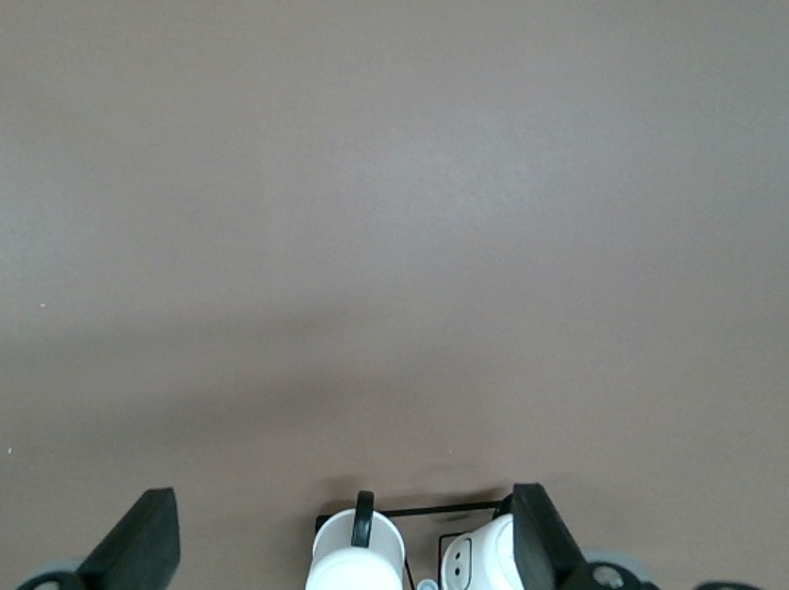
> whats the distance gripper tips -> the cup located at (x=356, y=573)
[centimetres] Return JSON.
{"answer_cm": 35.9}
